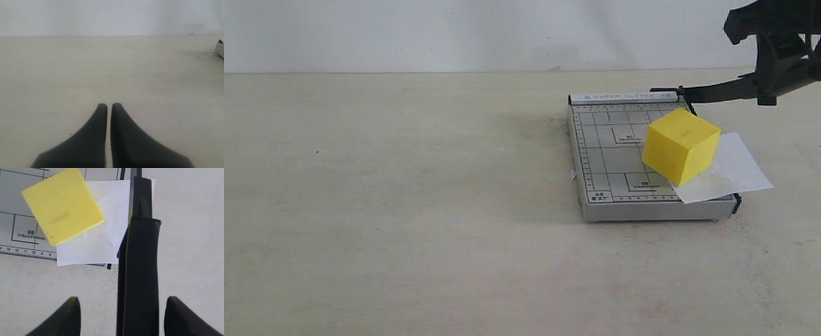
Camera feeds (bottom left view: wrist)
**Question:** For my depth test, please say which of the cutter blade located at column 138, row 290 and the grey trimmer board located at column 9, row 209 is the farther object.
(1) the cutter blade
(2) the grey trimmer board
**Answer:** 2

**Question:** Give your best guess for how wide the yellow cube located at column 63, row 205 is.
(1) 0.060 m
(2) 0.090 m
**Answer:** 1

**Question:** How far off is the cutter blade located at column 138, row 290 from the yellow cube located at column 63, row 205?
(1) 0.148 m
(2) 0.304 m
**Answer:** 1

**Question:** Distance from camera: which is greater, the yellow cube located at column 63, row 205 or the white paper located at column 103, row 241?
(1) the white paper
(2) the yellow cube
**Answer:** 1

